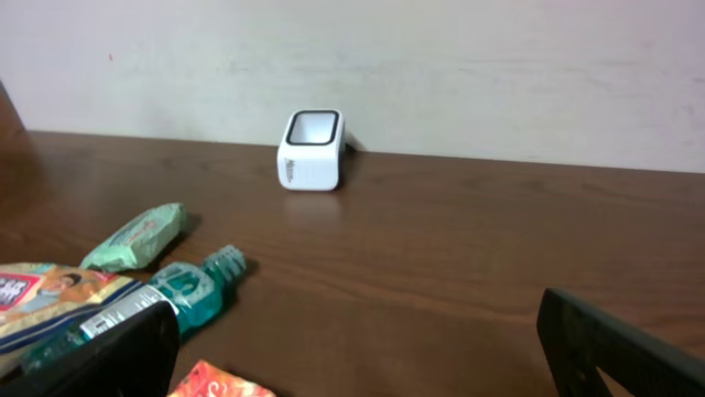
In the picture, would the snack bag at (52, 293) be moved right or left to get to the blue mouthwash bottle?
right
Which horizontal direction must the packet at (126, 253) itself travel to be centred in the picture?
right
